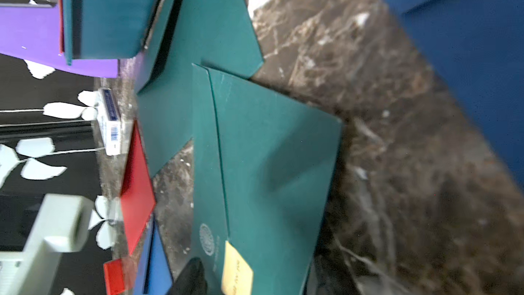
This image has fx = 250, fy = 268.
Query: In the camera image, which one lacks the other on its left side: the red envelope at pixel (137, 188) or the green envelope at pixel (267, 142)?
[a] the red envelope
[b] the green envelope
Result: [a] the red envelope
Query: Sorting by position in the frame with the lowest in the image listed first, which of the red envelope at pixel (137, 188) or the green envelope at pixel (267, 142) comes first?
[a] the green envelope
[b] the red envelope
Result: [b] the red envelope
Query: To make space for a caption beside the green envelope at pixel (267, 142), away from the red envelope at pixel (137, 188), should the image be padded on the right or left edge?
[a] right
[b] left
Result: [a] right
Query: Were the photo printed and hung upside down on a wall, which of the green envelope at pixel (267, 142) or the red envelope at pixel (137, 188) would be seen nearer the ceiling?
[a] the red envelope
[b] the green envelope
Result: [a] the red envelope
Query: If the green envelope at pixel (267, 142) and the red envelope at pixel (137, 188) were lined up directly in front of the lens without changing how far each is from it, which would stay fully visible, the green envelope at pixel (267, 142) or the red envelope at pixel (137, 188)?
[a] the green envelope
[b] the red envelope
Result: [a] the green envelope
